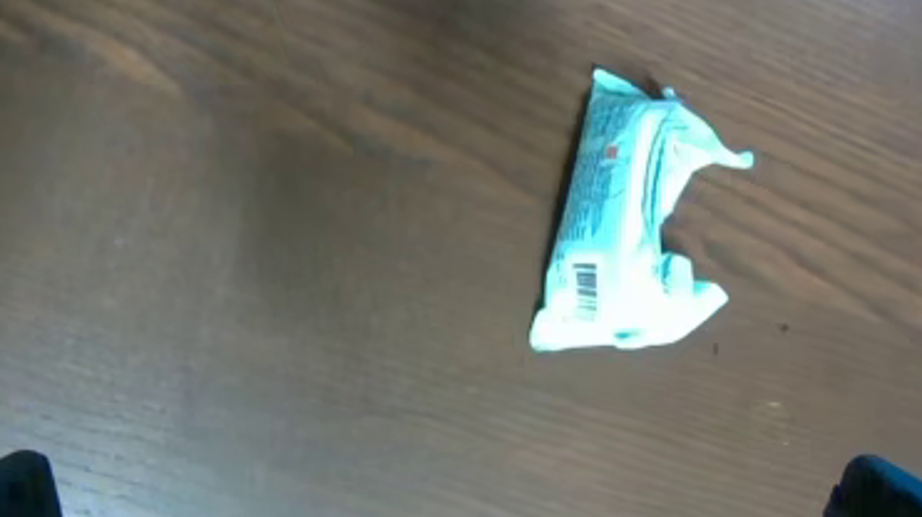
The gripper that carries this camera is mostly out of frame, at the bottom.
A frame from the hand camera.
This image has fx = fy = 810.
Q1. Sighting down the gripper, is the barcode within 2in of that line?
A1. No

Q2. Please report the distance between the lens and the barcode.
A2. 13.3in

